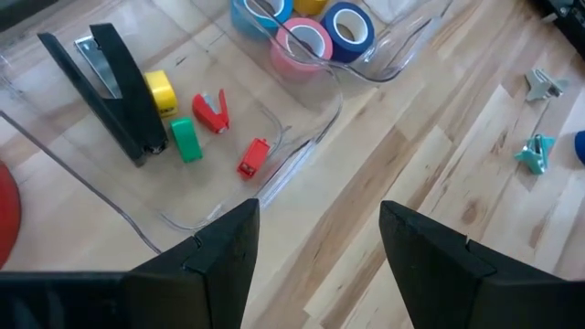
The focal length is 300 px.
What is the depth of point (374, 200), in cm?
34.0
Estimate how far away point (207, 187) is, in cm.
28.4
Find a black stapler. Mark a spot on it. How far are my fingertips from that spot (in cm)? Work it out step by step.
Where the fingertips would meet: pixel (322, 218), depth ≈ 11.0 cm
Black stapler: pixel (115, 87), depth ≈ 24.5 cm
Forward = object depth − fingertip depth = 24.5 − 11.0 = 13.5 cm
Right of the fingertips ≈ -15.9 cm
Down from the fingertips ≈ -8.5 cm
Distance = √(forward² + right² + down²) = √(13.5² + (-15.9)² + (-8.5)²) = 22.5 cm
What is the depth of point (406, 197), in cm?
35.4
